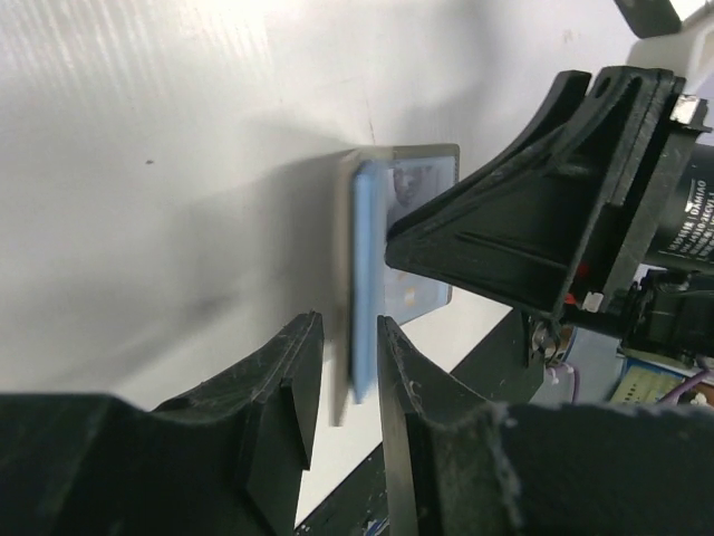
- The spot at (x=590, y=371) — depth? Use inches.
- Looks like 24.9 in.
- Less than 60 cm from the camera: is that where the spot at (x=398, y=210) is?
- yep
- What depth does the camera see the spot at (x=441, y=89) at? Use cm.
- 24.6 cm from the camera.
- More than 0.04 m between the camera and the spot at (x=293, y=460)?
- yep
